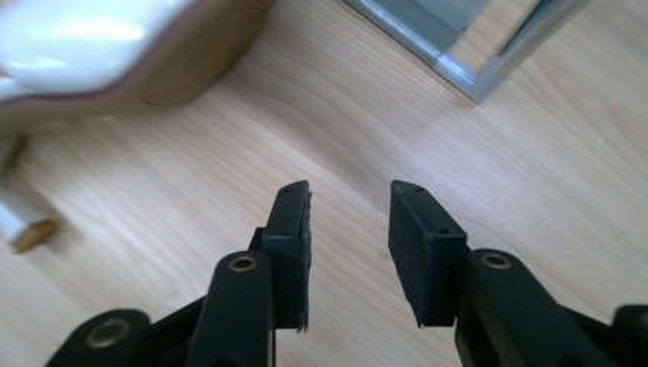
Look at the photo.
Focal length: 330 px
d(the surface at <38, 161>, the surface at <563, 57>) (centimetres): 31.0
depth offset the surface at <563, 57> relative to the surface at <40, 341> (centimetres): 3.7
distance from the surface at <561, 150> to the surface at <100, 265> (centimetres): 26.3
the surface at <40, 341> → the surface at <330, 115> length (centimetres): 18.9
